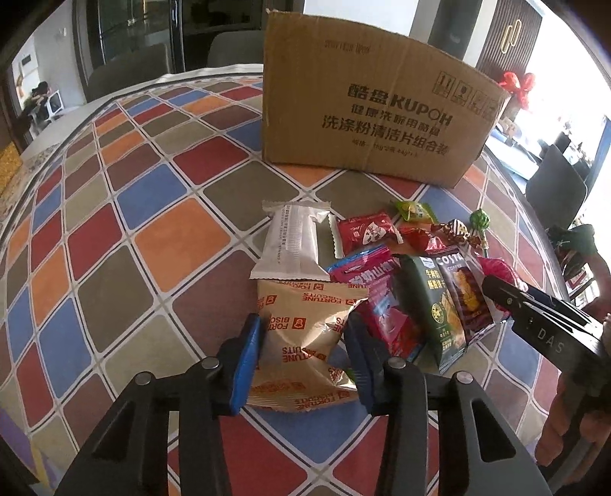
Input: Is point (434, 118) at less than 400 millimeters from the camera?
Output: Yep.
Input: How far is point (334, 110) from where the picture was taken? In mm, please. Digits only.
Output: 163
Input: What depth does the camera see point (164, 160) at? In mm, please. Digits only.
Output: 213
